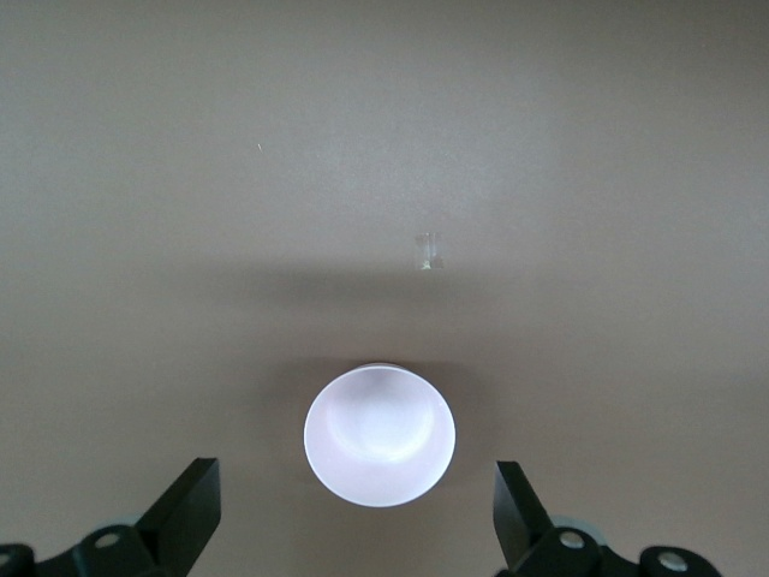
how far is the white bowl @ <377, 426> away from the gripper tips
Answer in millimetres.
253
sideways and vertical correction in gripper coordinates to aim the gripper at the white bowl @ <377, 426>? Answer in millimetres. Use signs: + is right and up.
1, -76
